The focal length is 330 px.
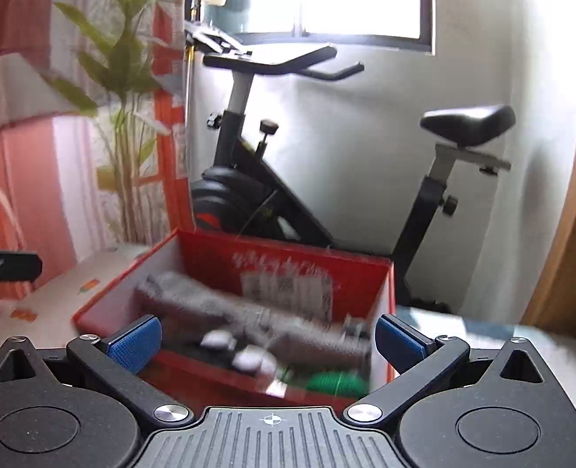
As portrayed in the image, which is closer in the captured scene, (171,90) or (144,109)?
(144,109)

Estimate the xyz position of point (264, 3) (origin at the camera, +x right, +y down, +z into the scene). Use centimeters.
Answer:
(-8.7, -96.5, 112.3)

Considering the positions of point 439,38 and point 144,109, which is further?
point 439,38

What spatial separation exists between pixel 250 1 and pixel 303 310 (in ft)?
4.290

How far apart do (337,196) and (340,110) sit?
30.1cm

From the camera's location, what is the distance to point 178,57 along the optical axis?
0.707 metres

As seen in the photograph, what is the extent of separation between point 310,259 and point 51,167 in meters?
0.487

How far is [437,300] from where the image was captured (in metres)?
1.157

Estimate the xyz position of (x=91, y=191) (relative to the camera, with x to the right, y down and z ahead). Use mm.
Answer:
(-401, -90, 585)

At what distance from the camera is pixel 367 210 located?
3.696 ft

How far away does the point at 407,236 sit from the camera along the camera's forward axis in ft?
2.707

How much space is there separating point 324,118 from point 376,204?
343 mm

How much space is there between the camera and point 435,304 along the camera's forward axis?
1139 millimetres

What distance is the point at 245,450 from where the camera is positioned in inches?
1.98

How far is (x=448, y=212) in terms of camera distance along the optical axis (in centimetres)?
76.1

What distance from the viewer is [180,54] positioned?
0.709 m

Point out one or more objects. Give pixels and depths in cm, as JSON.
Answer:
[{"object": "speckled grey knit cloth", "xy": [240, 311], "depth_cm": 37.6}, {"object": "table cover", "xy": [20, 315], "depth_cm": 41.0}]

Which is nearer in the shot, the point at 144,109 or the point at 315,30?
the point at 144,109
